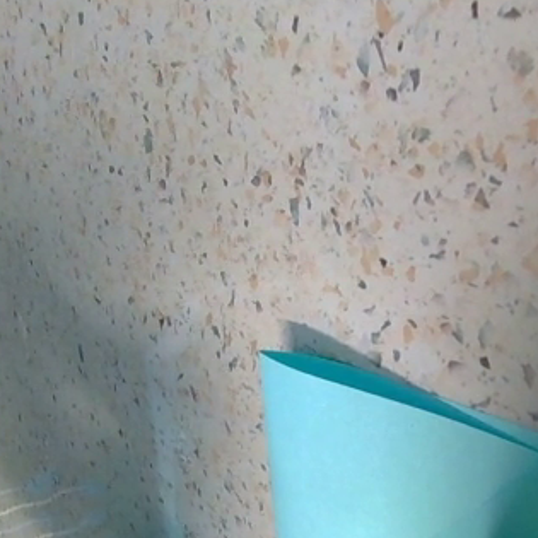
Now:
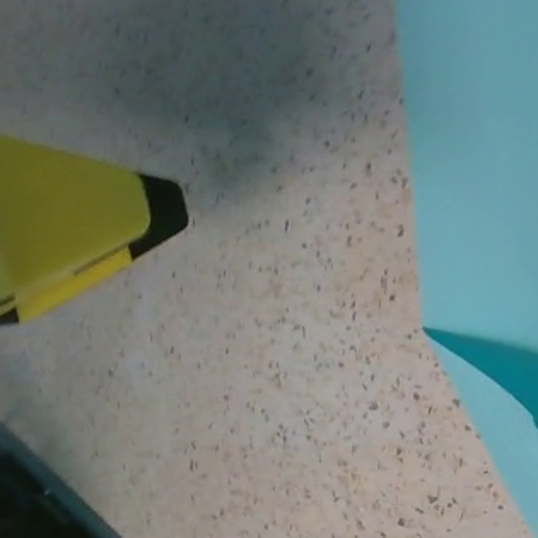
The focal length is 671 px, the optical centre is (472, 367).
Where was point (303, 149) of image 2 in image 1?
out of view
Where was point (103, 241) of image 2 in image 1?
out of view
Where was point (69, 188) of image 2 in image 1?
out of view
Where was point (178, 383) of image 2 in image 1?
out of view
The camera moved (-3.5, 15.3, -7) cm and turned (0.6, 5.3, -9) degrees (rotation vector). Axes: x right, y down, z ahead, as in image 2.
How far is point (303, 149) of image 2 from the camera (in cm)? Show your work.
In image 1: out of view, so can't triangulate
Estimated depth ≈ 23.7 cm
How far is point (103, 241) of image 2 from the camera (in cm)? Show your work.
In image 1: out of view, so can't triangulate
Estimated depth ≈ 15.0 cm
